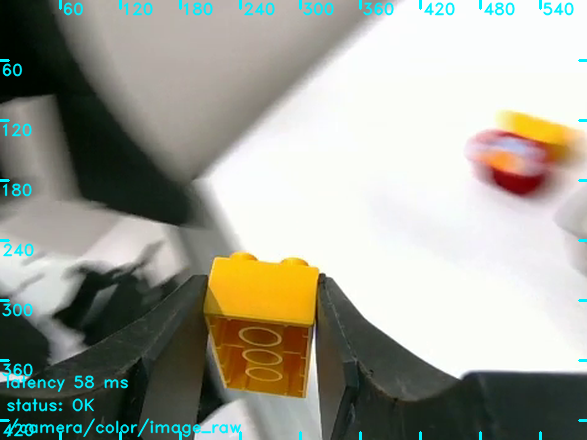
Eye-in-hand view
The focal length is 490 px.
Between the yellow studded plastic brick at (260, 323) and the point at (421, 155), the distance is 15.7 inches.
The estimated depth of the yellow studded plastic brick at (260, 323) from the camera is 5.4 inches.
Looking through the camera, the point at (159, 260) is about 25.3 inches away.
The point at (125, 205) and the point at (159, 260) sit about 17.3 inches from each other.
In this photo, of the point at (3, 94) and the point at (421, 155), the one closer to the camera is the point at (3, 94).
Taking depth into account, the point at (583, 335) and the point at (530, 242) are 3.3 inches apart.
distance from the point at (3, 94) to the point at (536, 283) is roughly 14.5 inches
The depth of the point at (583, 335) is 13.2 inches.
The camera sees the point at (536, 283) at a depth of 14.6 inches.
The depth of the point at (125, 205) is 8.7 inches.
